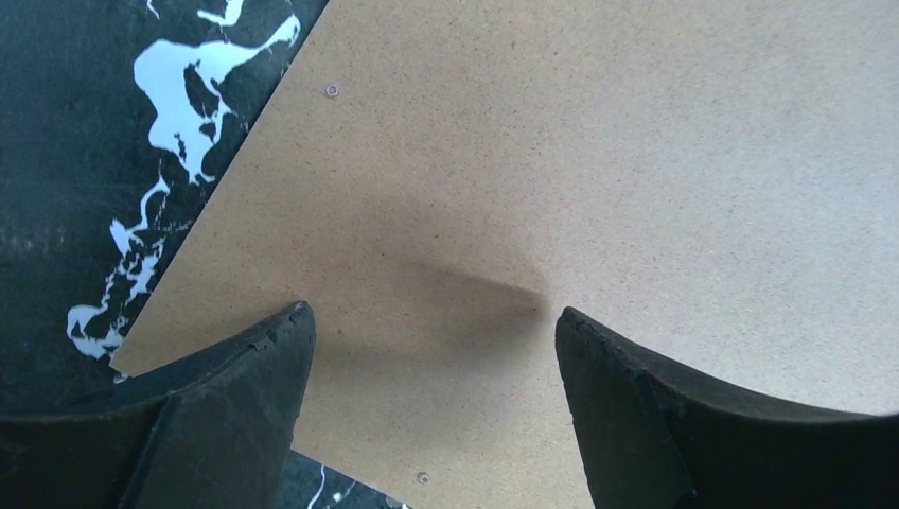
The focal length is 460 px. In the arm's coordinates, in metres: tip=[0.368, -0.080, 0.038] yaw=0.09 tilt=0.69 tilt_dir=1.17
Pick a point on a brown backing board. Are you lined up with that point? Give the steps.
Brown backing board: pixel (613, 158)
Where the gripper would land if lowered vertically: (426, 305)
Error right in the image ≈ 0.064 m
Error up in the image ≈ 0.048 m
Image right, in the arm's axes = (cos(yaw), sin(yaw)) = (cos(0.09), sin(0.09)) = (0.996, 0.090)
Image up, in the arm's axes = (-sin(yaw), cos(yaw)) = (-0.090, 0.996)
Move = error right * image right + error up * image up = 0.064 * (0.996, 0.090) + 0.048 * (-0.090, 0.996) = (0.059, 0.054) m
New position = tip + move = (0.368, -0.080) + (0.059, 0.054) = (0.427, -0.026) m
Length of the move = sqrt(0.059^2 + 0.054^2) = 0.080 m
Lined up (within 0.02 m)? 0.080 >= 0.02, so no
